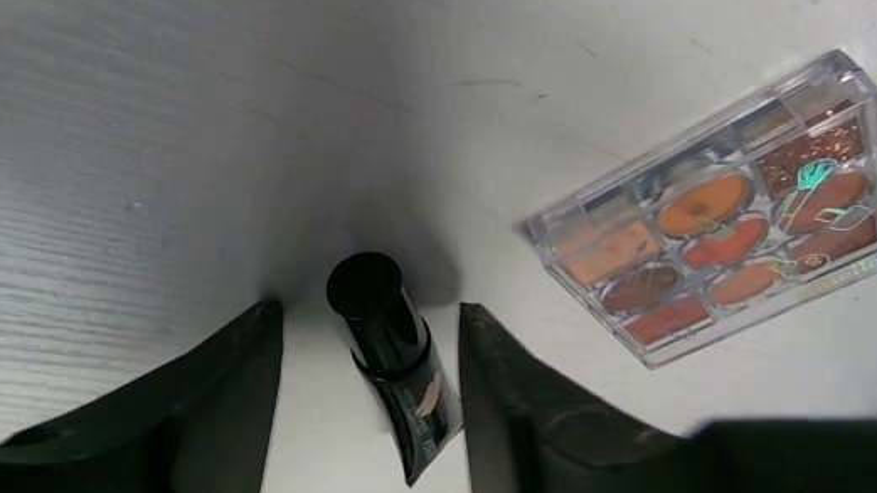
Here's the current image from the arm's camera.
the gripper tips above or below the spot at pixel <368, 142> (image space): below
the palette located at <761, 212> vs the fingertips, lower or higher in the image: higher
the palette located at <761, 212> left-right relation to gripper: right
